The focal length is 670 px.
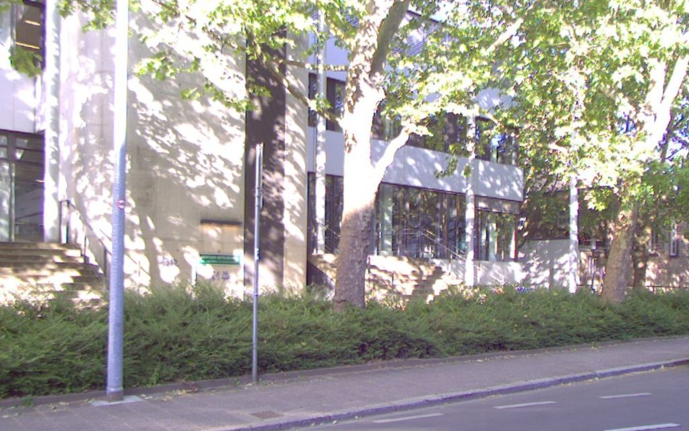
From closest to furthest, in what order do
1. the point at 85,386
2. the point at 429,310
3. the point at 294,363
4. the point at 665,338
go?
1. the point at 85,386
2. the point at 294,363
3. the point at 429,310
4. the point at 665,338

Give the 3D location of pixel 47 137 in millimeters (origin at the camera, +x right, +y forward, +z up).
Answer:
(-7190, 16464, 1800)

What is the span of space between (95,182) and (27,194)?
6.41m

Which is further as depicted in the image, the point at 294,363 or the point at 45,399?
the point at 294,363

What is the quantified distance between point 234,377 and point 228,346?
0.46m

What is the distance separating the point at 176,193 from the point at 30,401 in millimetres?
10327

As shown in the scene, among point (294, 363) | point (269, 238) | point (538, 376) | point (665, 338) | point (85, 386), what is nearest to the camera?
point (85, 386)

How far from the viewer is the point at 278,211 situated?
1939 centimetres

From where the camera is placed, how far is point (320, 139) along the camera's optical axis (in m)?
21.8

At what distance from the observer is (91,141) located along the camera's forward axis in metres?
16.8

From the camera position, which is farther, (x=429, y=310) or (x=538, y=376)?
(x=429, y=310)

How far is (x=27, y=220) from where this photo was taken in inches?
850

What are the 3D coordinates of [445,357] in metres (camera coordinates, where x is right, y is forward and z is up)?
(1.80, 11.77, -2.45)

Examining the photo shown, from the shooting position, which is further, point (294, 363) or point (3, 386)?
point (294, 363)

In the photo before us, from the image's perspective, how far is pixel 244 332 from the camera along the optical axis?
957cm

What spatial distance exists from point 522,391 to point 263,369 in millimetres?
3774

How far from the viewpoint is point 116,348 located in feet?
25.8

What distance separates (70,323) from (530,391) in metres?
6.45

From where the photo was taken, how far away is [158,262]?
17.0m

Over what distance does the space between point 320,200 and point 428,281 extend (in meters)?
4.34

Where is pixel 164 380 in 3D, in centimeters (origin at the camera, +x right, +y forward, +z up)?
(-232, 848, -205)

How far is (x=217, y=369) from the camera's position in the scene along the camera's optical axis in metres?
8.99

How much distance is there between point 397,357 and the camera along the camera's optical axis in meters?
11.0
